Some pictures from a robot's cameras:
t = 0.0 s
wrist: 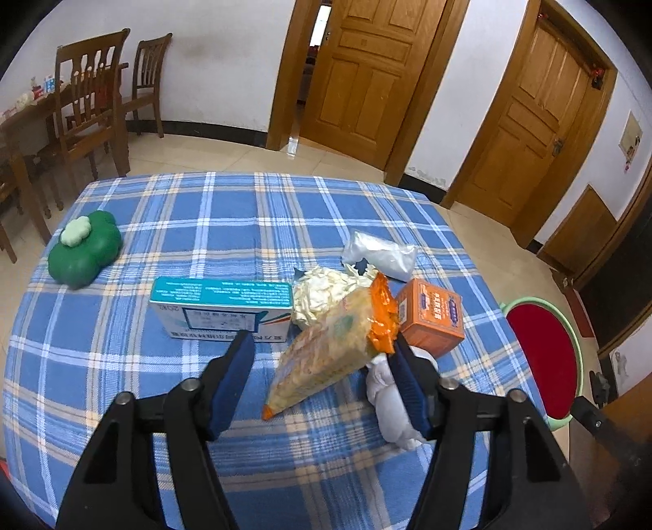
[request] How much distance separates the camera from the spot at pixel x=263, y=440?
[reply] 12.8 centimeters.
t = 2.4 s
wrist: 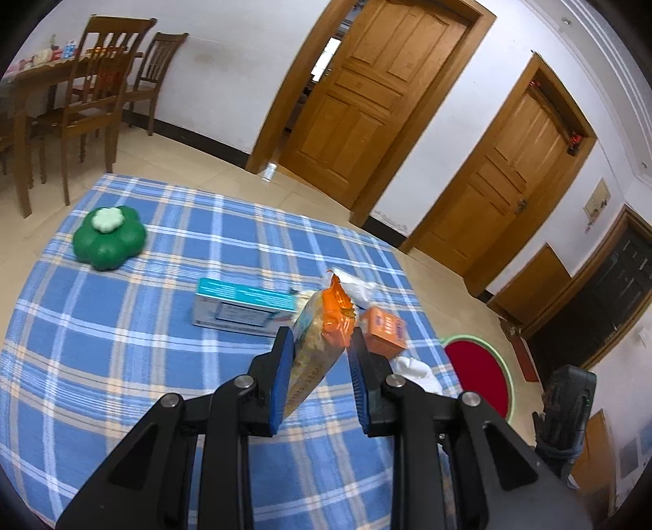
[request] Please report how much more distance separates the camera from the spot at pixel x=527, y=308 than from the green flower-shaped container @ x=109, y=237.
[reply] 182.1 centimeters.
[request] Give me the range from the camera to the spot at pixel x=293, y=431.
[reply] 18.1 centimeters.
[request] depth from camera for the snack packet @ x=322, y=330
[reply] 10.2 centimeters.
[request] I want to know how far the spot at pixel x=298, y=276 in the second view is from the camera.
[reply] 32.4 centimeters.
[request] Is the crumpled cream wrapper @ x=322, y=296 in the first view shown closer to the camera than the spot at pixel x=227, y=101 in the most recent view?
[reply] Yes.
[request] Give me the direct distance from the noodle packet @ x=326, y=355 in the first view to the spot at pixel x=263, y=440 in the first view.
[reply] 8.4 centimeters.
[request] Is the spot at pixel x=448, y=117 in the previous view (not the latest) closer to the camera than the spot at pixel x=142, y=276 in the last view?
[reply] No.
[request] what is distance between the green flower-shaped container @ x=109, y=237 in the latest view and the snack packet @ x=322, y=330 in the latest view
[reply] 24.3 centimeters.
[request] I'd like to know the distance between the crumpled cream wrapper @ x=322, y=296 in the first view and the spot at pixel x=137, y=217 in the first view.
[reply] 23.4 centimeters.
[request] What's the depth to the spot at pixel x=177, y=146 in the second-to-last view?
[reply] 148.0 centimeters.
